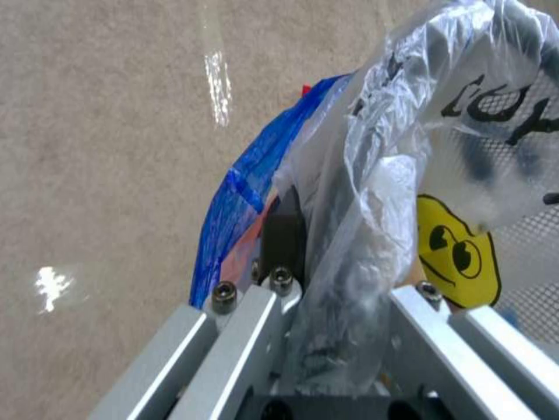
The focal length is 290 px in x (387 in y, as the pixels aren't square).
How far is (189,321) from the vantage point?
3.21 inches

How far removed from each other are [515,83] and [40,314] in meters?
0.466

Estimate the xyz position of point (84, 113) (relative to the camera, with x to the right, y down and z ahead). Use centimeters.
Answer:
(-28.5, -10.3, 41.4)

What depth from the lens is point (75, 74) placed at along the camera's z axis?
1.385 ft

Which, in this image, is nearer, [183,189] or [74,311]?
[74,311]

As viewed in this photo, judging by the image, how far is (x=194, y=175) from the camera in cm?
46.2

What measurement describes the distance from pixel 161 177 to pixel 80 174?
10.5 cm

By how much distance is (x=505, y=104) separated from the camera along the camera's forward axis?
134 millimetres

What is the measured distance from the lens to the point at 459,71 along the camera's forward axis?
0.393 ft

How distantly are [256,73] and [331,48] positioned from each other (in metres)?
0.226

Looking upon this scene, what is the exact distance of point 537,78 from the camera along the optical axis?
0.124 metres

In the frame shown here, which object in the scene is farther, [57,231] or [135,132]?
[135,132]

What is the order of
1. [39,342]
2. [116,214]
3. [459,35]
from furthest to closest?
[116,214], [39,342], [459,35]

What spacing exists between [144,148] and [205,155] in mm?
94

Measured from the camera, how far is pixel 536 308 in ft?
0.563

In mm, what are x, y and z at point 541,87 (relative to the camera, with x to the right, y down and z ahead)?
(117, -40, 126)

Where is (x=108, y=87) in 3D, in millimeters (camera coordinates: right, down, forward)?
(-264, -139, 438)

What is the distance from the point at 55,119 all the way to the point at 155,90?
0.464 feet

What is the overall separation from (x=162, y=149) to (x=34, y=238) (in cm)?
18.5

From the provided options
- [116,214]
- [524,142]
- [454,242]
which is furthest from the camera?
[116,214]

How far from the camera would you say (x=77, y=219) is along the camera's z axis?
37.7 cm

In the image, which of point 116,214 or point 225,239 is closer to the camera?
point 225,239

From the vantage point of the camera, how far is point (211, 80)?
520mm
